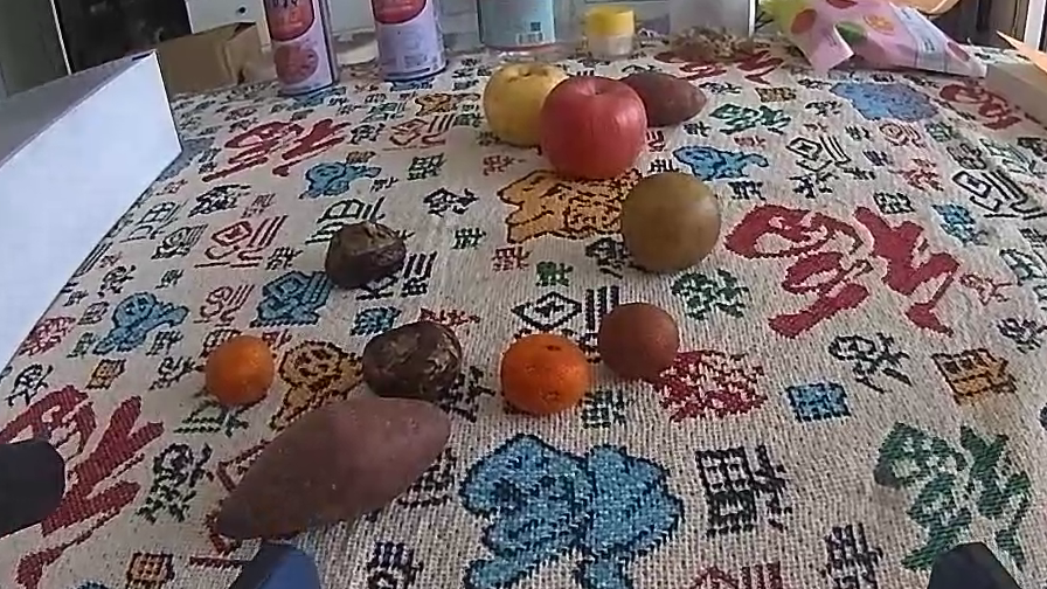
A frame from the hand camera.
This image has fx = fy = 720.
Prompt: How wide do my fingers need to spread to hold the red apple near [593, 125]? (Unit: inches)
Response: 2.5 inches

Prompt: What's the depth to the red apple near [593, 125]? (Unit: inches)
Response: 16.0 inches

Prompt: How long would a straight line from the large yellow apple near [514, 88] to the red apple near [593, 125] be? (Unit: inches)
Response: 3.4 inches

